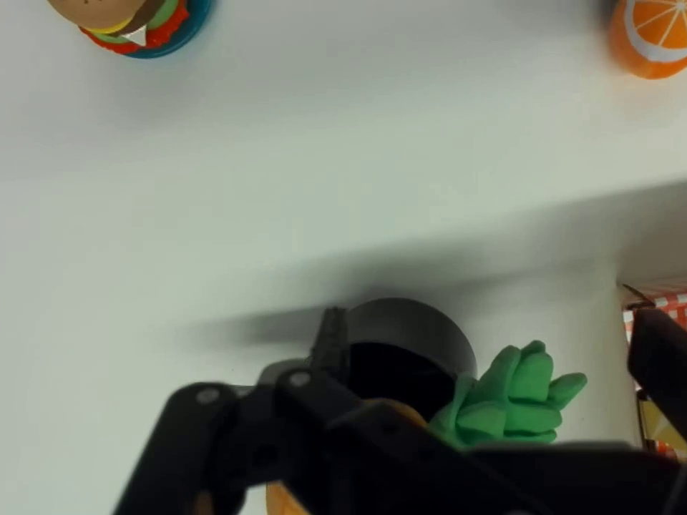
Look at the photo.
1. From the camera's point of view, is pixel 172,430 or pixel 686,351 farther away?
pixel 686,351
2. Depth of pixel 51,365 from the viewer? I need it in inches. Just the number.
16.9
3. How far away from the viewer does pixel 484,161 sit? I need it in inches. Just the number.
13.5
4. depth of pixel 554,95
I need it in inches. Just the number.
12.9
5. Not the pixel distance, the real one: how far is pixel 172,430 from pixel 554,95? I need it in inches. Just the number.
12.3
6. Distance, pixel 207,411 to pixel 484,161? I need it in inches. Just the number.
11.1
7. Tell me the distance from the camera to pixel 207,411. I need it in inches. Just the number.
4.2
